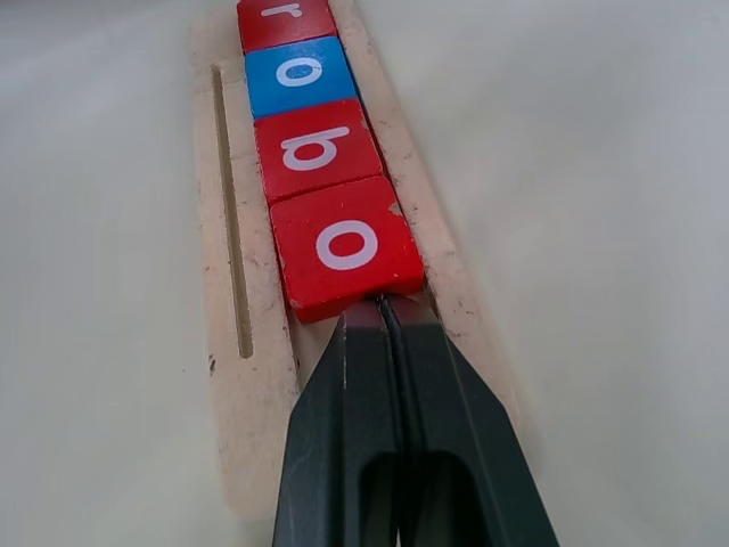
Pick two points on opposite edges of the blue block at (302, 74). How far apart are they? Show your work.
Physical size ≈ 3.1 cm
Endpoints: (248, 86), (346, 65)
Size in the image = √((346 - 248)² + (86 - 65)²) = 100 px
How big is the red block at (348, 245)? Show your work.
Physical size ≈ 3.0 cm
Endpoints: (281, 266), (408, 228)
Size in the image = √((408 - 281)² + (266 - 228)²) = 133 px
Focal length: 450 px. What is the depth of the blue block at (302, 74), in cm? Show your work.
Depth = focal length × physical size / size in the image = 450 × 3.1 / 100 = 13.9 cm
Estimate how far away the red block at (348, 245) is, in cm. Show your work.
Depth = focal length × physical size / size in the image = 450 × 3.0 / 133 = 10.2 cm
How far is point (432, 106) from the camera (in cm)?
15.9
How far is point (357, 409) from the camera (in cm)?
6.1
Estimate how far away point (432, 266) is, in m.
0.110
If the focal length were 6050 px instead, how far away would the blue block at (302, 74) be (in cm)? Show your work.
Depth = focal length × physical size / size in the image = 6050 × 3.1 / 100 = 187.6 cm
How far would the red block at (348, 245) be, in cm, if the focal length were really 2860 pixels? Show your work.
Depth = focal length × physical size / size in the image = 2860 × 3.0 / 133 = 64.5 cm
